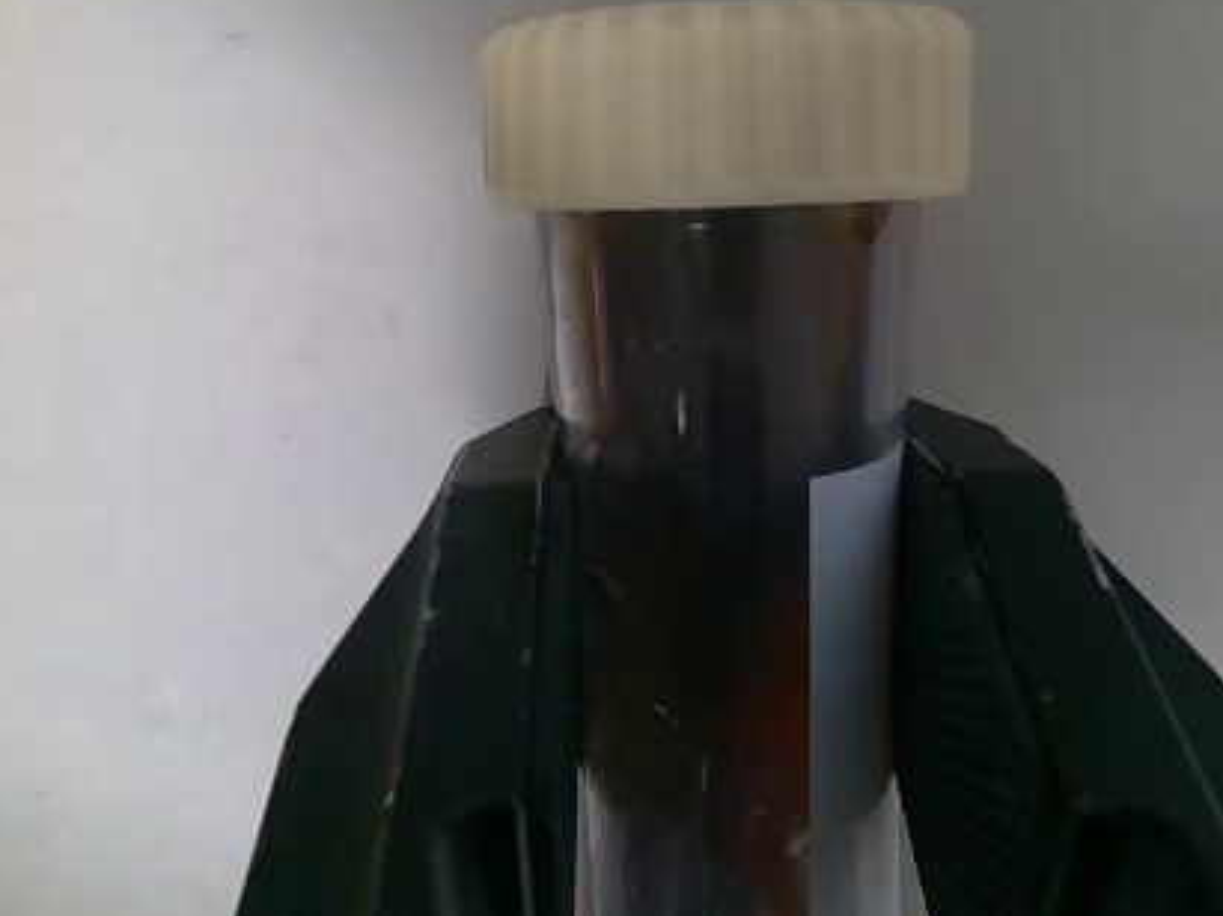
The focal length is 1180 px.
length of the cap near [727, 105] (millimeters)	34
the cap near [727, 105] width across (millimeters)	12
